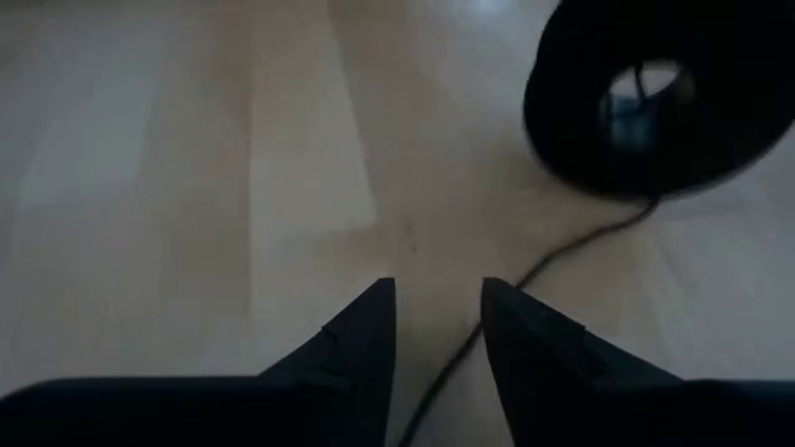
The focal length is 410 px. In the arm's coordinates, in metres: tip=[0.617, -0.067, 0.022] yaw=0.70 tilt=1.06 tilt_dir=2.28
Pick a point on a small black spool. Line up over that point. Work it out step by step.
Small black spool: pixel (711, 123)
Spot straight below the gripper: (436, 316)
Offset right in the picture ≈ 0.076 m
Offset up in the picture ≈ 0.038 m
Picture right, in the arm's axes = (cos(yaw), sin(yaw)) = (cos(0.70), sin(0.70)) = (0.765, 0.644)
Picture up, in the arm's axes = (-sin(yaw), cos(yaw)) = (-0.644, 0.765)
Move = offset right × picture right + offset up × picture up = 0.076 × (0.765, 0.644) + 0.038 × (-0.644, 0.765) = (0.034, 0.078) m
New position = tip + move = (0.617, -0.067) + (0.034, 0.078) = (0.651, 0.011) m
Distance to move = √(0.034² + 0.078²) = 0.085 m
Lined up before moving (within 0.02 m)? 0.085 ≥ 0.02, so no
